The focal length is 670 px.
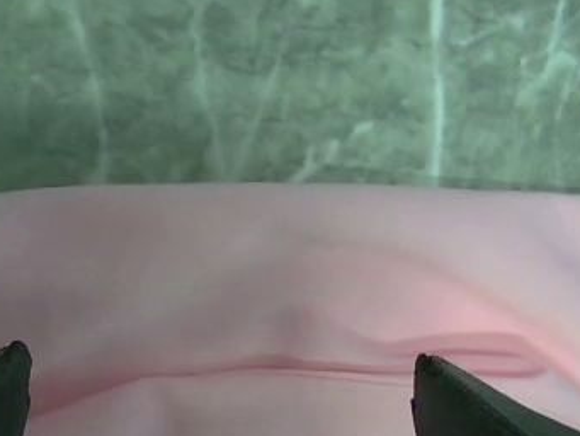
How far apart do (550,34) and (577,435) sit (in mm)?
209

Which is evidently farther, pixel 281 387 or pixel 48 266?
pixel 281 387

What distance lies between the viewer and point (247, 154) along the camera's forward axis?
210 mm

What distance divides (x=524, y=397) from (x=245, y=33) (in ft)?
0.622

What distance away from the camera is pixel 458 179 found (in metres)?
0.254

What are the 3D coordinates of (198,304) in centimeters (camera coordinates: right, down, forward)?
(-2.9, 2.7, 20.5)

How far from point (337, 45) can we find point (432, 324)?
0.108m

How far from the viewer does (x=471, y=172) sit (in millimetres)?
257

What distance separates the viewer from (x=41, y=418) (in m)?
0.182

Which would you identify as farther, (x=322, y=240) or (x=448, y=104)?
(x=448, y=104)

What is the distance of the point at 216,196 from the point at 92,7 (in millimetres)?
63

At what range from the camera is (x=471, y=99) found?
0.834ft

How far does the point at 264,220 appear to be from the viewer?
0.215m

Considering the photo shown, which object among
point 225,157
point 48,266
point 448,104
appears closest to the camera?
point 48,266

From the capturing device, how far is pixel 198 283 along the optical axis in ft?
0.671

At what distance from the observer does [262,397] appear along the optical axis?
0.219 meters

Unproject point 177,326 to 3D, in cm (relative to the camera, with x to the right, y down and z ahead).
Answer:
(-3.5, 3.3, 20.2)

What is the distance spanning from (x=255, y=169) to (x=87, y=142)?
0.053 meters

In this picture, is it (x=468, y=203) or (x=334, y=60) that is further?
(x=468, y=203)

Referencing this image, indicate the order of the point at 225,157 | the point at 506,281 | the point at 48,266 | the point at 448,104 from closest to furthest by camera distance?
the point at 48,266, the point at 225,157, the point at 448,104, the point at 506,281

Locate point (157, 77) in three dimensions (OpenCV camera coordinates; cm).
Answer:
(-3.8, -4.0, 19.4)

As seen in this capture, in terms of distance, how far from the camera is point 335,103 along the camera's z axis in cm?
22.5

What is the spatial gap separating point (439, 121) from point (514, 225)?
5.6 centimetres
